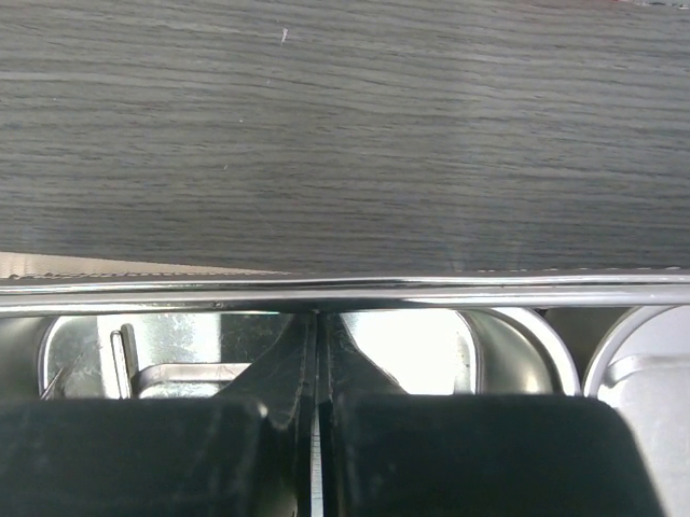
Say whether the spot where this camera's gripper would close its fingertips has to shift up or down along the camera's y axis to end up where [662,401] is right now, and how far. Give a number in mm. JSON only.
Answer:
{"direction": "down", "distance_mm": 30}

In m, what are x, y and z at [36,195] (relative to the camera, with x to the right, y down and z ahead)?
(-0.101, -0.021, 0.148)

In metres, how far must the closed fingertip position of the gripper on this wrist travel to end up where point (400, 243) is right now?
0.039

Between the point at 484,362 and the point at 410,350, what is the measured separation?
2.5cm

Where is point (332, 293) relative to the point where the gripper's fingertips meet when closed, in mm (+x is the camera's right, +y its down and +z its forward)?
(6, -13, -59)

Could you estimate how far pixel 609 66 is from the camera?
160 mm

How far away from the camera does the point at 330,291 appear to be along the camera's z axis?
0.090 meters

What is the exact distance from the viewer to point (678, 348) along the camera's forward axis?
16.3 centimetres

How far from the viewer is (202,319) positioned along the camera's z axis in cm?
14.9

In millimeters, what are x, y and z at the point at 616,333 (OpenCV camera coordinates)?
(65, 18, 114)

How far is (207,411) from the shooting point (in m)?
0.033

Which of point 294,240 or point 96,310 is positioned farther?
point 294,240

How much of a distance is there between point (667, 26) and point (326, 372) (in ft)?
0.545

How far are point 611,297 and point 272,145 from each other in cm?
10.7

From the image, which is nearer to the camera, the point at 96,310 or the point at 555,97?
the point at 96,310

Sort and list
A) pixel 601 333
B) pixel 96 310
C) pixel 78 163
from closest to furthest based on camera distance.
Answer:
1. pixel 96 310
2. pixel 601 333
3. pixel 78 163

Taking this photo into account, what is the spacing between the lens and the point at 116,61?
0.482ft

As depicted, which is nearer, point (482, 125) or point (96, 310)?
point (96, 310)

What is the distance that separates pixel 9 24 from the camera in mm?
143

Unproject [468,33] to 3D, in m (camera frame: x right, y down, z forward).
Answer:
(0.041, -0.074, 0.156)

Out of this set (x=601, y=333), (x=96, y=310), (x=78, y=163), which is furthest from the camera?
(x=78, y=163)

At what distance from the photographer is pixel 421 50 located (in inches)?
6.09

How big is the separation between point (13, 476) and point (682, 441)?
203 millimetres

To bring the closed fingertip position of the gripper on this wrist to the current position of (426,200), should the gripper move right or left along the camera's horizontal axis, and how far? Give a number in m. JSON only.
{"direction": "right", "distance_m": 0.036}

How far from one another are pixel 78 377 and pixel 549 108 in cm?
17.9

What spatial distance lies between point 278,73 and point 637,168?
5.00 inches

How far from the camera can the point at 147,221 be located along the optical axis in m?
0.152
